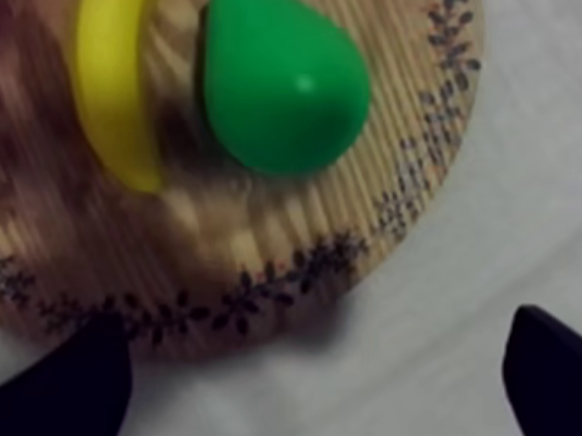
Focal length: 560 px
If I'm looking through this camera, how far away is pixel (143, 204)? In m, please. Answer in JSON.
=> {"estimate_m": 0.253}
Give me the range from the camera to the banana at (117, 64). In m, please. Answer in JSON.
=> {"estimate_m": 0.209}
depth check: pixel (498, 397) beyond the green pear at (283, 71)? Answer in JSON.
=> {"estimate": true}
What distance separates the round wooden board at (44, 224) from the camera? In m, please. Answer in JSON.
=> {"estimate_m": 0.246}
